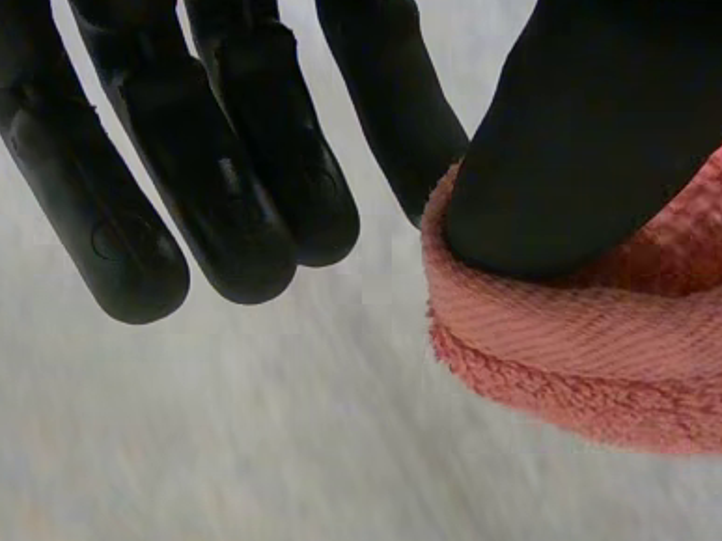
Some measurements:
Operator: how far between the spot at pixel (597, 528) and the spot at pixel (387, 519)
In cm, please. A rough figure will do.
Robot: 20cm.
Operator: Say how far the spot at pixel (532, 495) is from the spot at pixel (155, 385). In cm, please. A rough figure will do.
Robot: 36cm.
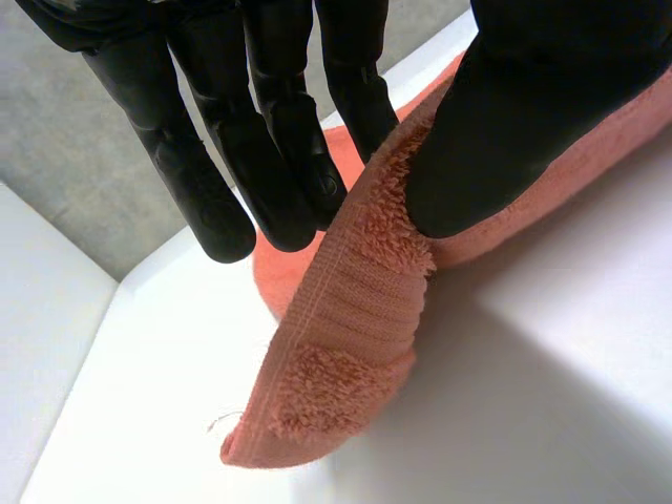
Operator: how far between the spot at pixel (418, 59) and the spot at pixel (213, 288)
In cm, please. A rough figure will do.
Robot: 48cm.
Operator: Say how far the spot at pixel (487, 329) is from the spot at pixel (141, 231). In cm, please. A rough figure will do.
Robot: 66cm.
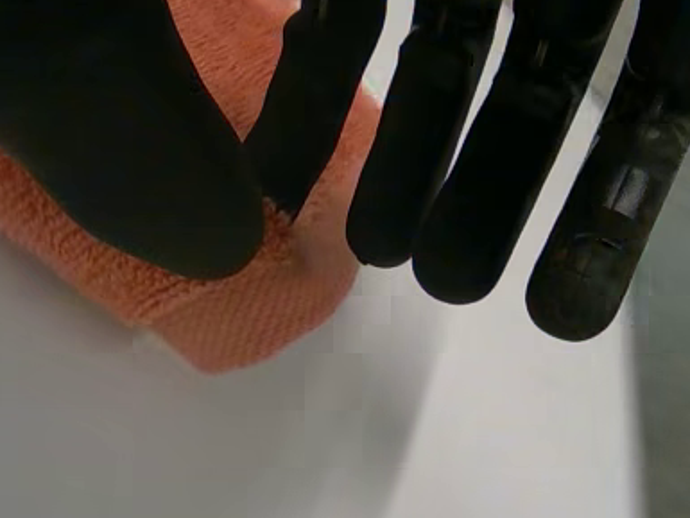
Operator: how far between the spot at pixel (672, 416) and the spot at pixel (52, 400)
In cm, please. A rough figure will do.
Robot: 76cm.
Operator: Say how far the spot at pixel (665, 255) is from the spot at pixel (656, 400). In cm, please. A rough figure will do.
Robot: 18cm.
